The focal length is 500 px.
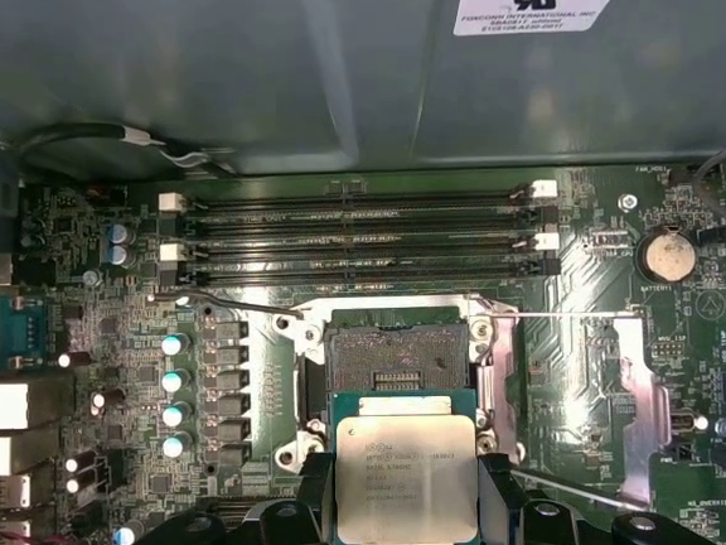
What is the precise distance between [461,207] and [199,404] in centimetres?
13.7

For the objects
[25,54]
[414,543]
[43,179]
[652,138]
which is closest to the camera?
[25,54]

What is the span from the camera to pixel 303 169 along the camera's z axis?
8.41 inches

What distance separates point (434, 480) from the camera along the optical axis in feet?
0.496

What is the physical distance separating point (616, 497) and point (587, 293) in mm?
85

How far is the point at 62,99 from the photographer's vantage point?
0.466 feet

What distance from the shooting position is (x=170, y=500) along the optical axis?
20.8cm

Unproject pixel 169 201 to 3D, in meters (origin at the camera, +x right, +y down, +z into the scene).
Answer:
(-0.075, -0.028, 0.197)

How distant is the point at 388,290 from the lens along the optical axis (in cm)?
20.8

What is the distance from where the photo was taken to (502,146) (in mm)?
191

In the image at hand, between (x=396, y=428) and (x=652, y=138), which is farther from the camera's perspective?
(x=652, y=138)

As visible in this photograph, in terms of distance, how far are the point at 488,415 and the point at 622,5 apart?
14.7cm

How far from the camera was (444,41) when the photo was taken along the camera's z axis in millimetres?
114

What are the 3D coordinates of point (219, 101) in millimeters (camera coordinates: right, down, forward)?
(-42, -51, 150)

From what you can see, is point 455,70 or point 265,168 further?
point 265,168

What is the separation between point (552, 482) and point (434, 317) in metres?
0.082

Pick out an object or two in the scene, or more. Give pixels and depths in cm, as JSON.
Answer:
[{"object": "small flat square silver-topped cpu", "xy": [402, 467], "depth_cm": 15.2}, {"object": "green motherboard", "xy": [601, 279], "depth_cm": 20.6}, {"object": "grey case wall", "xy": [224, 72], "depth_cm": 13.1}]

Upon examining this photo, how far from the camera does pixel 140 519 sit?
0.207m
